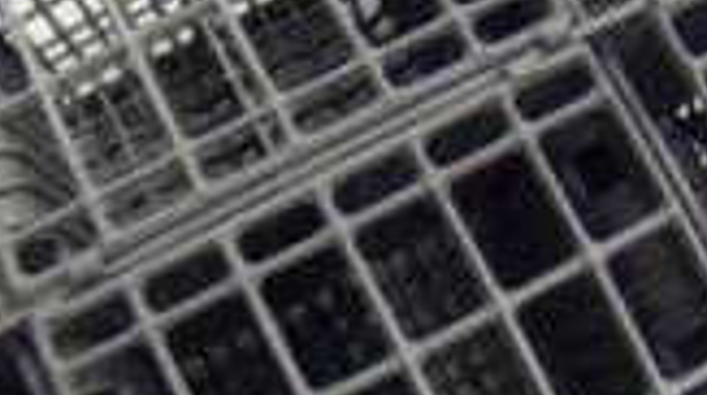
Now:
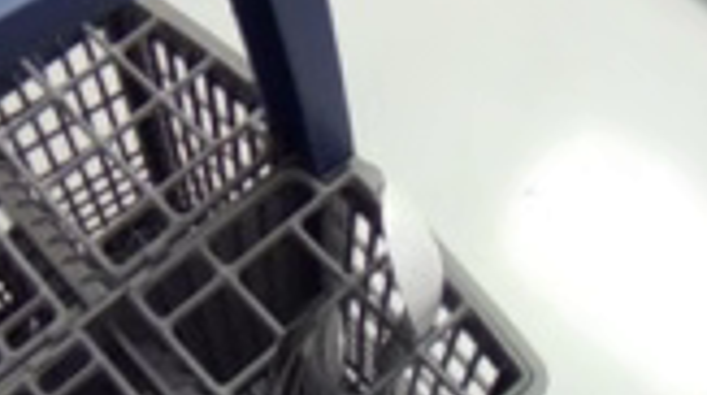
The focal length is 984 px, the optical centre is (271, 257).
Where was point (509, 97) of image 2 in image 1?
out of view
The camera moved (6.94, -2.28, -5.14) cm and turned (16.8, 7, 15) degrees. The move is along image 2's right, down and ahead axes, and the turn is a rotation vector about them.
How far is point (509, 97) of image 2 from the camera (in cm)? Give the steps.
Match in image 1: out of view, so can't triangulate
Estimated depth ~ 36.0 cm
